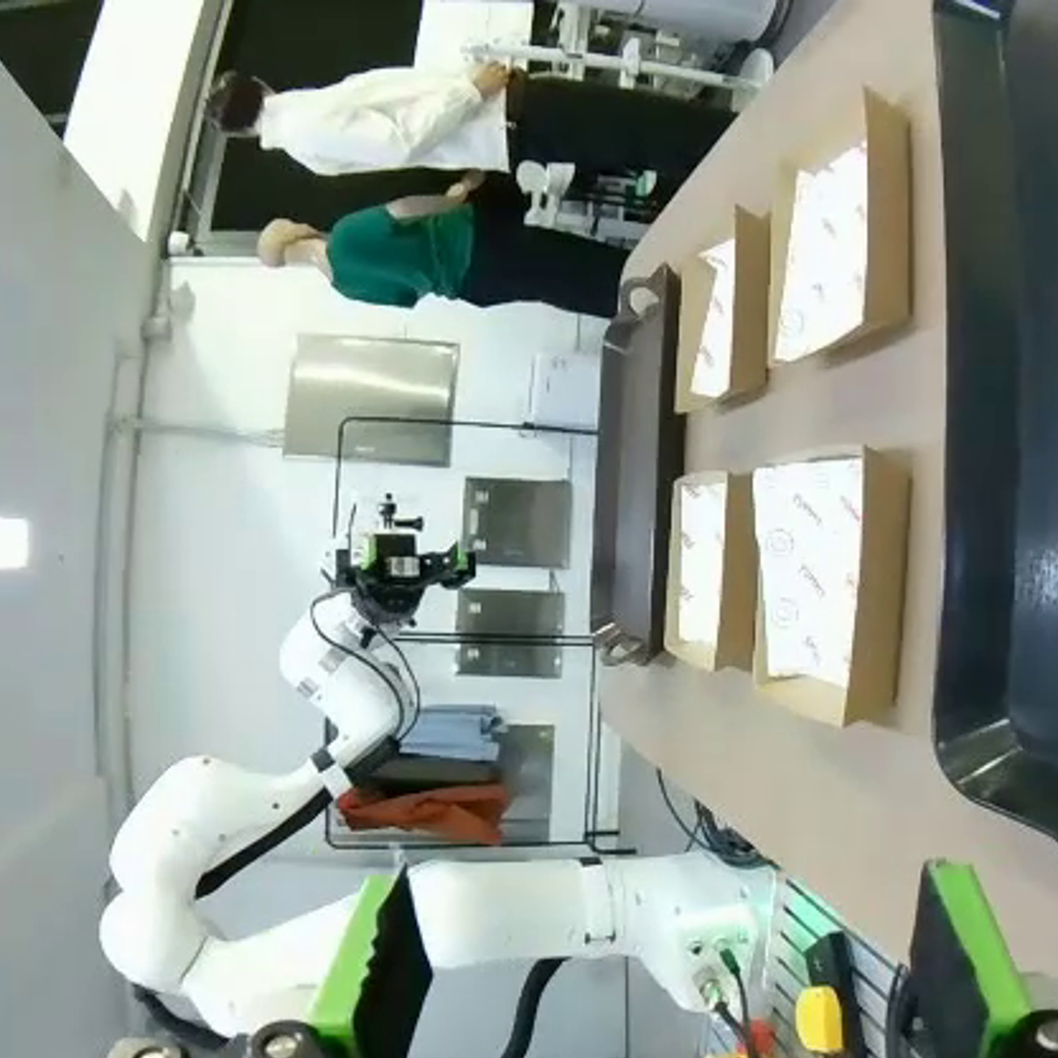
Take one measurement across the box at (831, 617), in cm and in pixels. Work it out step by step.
True size ≈ 14.7 cm
Edges: (831, 451), (831, 723)
Apparent size = 723 - 451 = 272 px
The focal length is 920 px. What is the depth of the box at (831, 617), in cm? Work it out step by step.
Distance from the camera = focal length × true size / apparent size = 920 × 14.7 / 272 = 49.7 cm
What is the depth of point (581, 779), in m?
4.345
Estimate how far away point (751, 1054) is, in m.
0.887
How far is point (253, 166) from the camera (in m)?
3.841
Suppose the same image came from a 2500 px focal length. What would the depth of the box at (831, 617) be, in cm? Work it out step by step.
Distance from the camera = focal length × true size / apparent size = 2500 × 14.7 / 272 = 135.1 cm
